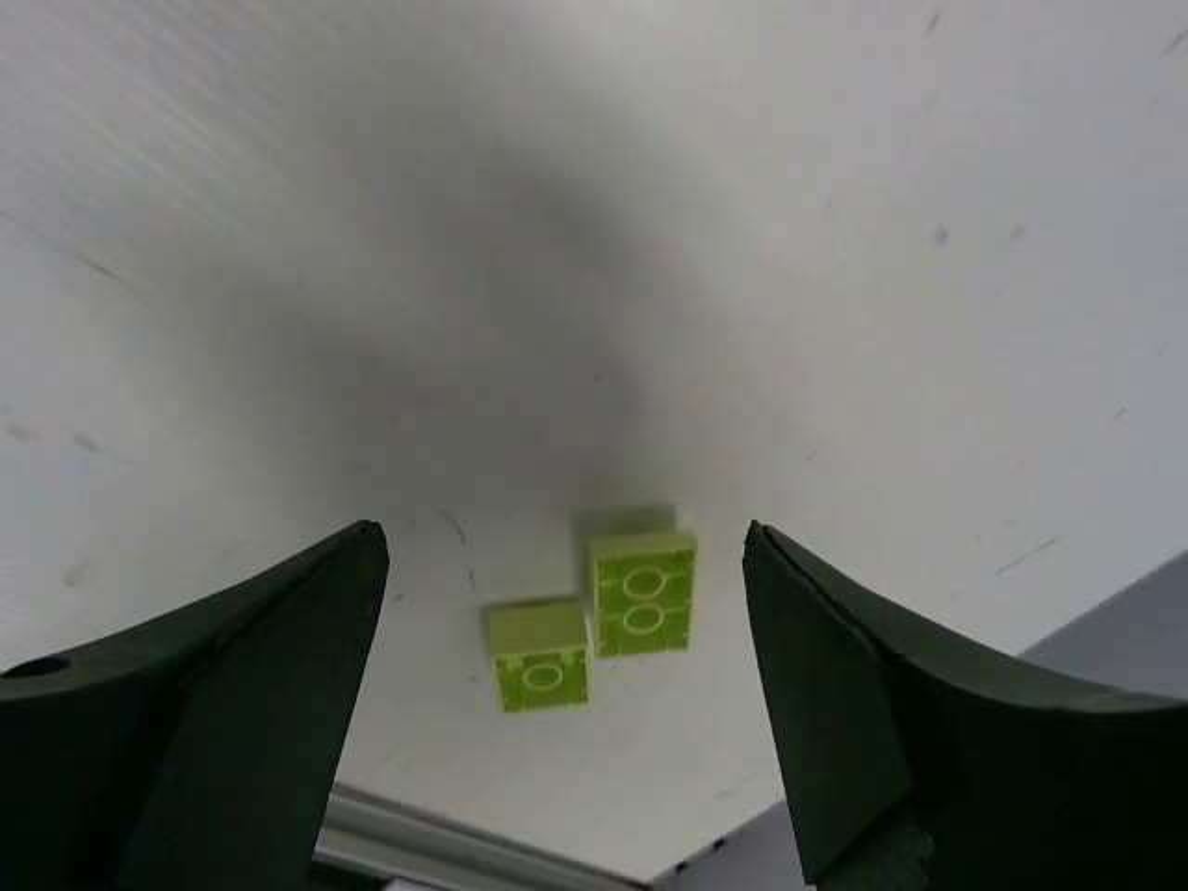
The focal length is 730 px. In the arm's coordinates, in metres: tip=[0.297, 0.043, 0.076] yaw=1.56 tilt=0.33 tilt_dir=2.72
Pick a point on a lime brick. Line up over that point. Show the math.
Lime brick: pixel (641, 574)
Going straight down, the gripper lands at: (541, 390)
Offset right in the picture ≈ 0.028 m
Offset up in the picture ≈ -0.055 m
Picture right, in the arm's axes = (cos(yaw), sin(yaw)) = (cos(1.56), sin(1.56)) = (0.011, 1.000)
Picture up, in the arm's axes = (-sin(yaw), cos(yaw)) = (-1.000, 0.011)
Move = offset right × picture right + offset up × picture up = 0.028 × (0.011, 1.000) + (-0.055) × (-1.000, 0.011) = (0.055, 0.027) m
New position = tip + move = (0.297, 0.043) + (0.055, 0.027) = (0.352, 0.070) m
Distance to move = √(0.055² + 0.027²) = 0.061 m
Lined up to begin with (within 0.02 m)? 0.061 ≥ 0.02, so no
